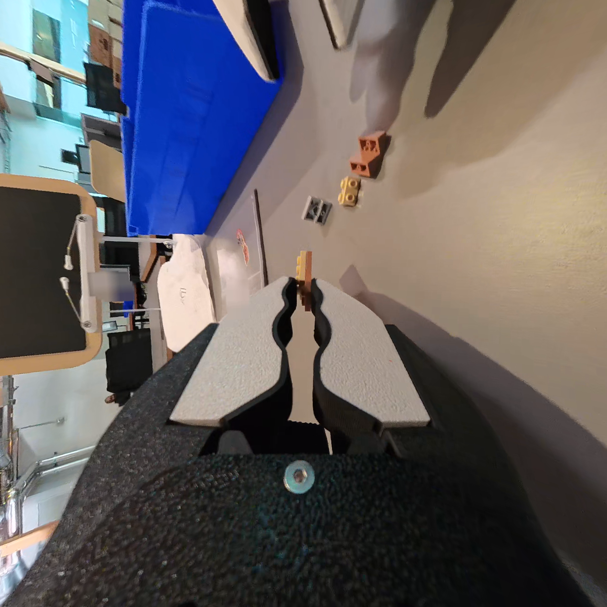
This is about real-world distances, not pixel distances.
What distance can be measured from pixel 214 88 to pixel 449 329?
0.809 ft

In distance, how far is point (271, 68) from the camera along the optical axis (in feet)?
0.363

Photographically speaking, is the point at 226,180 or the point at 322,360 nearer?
the point at 322,360

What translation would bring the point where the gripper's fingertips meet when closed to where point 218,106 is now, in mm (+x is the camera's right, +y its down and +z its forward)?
(-72, -158, 77)

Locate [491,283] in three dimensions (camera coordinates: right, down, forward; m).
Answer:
(0.076, -0.008, 0.103)

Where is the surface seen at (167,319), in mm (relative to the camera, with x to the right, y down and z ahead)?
(-250, 29, 467)

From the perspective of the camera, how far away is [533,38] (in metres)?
0.091

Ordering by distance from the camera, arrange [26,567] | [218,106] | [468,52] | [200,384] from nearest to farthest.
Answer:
1. [200,384]
2. [468,52]
3. [218,106]
4. [26,567]

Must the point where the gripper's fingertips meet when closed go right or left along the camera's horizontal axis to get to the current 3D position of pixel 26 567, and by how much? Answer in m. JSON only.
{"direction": "left", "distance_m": 5.154}

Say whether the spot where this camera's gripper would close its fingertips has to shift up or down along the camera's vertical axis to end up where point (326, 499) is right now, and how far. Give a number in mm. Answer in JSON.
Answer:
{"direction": "down", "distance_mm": 47}

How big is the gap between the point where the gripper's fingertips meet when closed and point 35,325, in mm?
547

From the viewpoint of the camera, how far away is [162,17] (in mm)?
155

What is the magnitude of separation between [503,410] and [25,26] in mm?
7494

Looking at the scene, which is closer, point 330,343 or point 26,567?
point 330,343

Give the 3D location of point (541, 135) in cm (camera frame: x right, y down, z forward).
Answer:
(8.4, -6.0, 9.0)

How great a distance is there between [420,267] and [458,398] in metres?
0.074

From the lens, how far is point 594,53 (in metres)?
0.080

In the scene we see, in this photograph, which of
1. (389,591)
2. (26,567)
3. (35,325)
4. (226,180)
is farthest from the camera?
(26,567)

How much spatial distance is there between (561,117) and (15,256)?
670 millimetres

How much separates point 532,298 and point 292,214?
169 millimetres

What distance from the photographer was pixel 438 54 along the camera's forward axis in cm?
11.7

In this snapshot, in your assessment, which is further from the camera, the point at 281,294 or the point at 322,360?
the point at 281,294

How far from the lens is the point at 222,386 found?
71 millimetres

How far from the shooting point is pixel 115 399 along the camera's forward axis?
426.0cm

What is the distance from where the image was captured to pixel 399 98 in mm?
133

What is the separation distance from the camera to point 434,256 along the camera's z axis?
0.398 feet

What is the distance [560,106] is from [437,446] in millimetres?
118
